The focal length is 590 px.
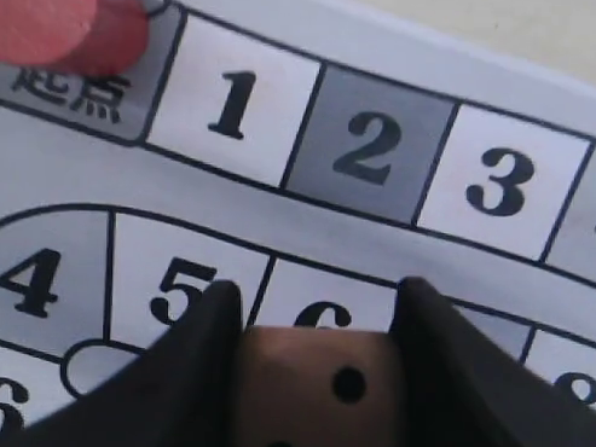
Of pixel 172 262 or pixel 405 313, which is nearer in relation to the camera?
pixel 405 313

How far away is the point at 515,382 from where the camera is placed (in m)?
0.079

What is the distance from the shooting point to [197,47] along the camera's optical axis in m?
0.189

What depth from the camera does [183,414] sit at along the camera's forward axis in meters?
0.074

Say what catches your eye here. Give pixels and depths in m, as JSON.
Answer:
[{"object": "die", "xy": [317, 404], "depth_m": 0.104}]

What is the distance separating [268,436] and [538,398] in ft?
0.154

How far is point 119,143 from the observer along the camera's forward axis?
7.53 inches

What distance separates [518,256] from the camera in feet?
0.665

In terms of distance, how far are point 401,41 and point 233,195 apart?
75 millimetres

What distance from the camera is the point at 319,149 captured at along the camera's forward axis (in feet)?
0.639

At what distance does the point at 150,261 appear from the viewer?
7.75 inches

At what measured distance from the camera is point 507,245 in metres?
0.202

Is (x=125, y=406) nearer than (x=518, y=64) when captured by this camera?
Yes

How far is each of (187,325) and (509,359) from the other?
4.9cm

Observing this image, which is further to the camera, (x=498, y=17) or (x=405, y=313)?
(x=498, y=17)

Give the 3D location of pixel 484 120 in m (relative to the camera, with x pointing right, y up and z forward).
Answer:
(0.062, 0.034, 0.196)

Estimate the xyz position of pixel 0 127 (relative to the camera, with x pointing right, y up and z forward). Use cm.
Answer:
(-9.4, 3.1, 18.9)

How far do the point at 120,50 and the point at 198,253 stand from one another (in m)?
0.069
